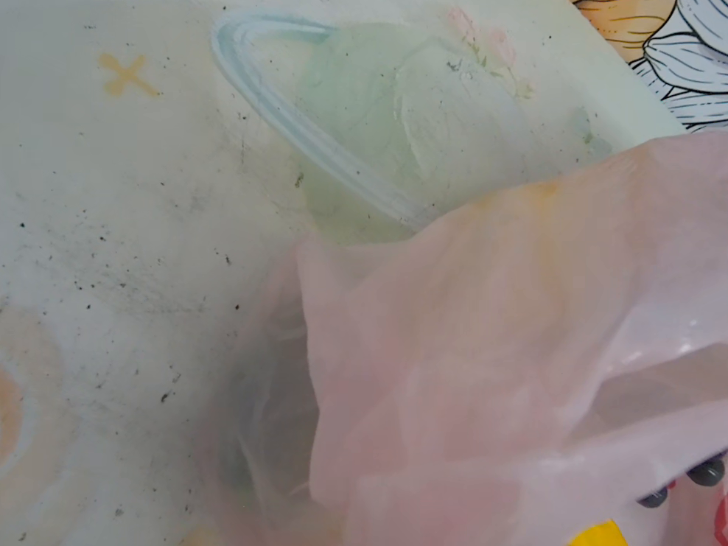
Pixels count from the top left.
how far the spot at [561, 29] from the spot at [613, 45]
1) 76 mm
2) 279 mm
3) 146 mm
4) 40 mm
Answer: 1) 76 mm
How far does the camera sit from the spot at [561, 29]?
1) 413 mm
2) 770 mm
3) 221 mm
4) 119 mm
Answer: 1) 413 mm
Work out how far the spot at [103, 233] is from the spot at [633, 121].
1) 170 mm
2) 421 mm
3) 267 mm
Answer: 2) 421 mm
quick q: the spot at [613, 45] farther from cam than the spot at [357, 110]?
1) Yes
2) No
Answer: 1) Yes
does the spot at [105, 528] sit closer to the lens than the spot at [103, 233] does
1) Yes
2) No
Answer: 1) Yes
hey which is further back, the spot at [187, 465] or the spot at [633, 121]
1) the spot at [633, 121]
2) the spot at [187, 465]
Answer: 1) the spot at [633, 121]
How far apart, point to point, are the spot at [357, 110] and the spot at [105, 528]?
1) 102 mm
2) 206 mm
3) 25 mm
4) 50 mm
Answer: 2) 206 mm
